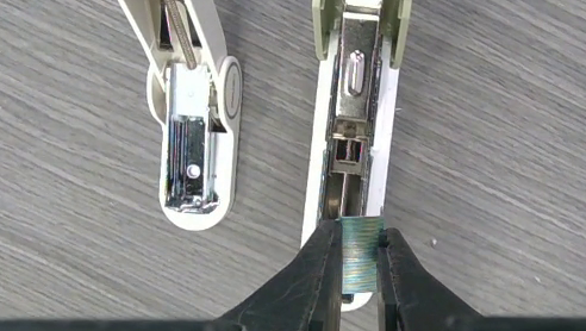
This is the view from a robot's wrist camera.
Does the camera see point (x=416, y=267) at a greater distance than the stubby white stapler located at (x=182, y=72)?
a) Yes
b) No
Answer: b) No
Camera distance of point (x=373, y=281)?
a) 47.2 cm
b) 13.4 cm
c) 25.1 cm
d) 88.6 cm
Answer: b) 13.4 cm
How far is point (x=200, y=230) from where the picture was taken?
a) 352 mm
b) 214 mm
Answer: b) 214 mm
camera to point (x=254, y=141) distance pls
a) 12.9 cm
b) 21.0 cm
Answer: b) 21.0 cm
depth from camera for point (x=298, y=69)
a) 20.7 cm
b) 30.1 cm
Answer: a) 20.7 cm
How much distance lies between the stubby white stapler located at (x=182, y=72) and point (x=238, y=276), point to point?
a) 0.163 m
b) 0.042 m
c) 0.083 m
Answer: c) 0.083 m
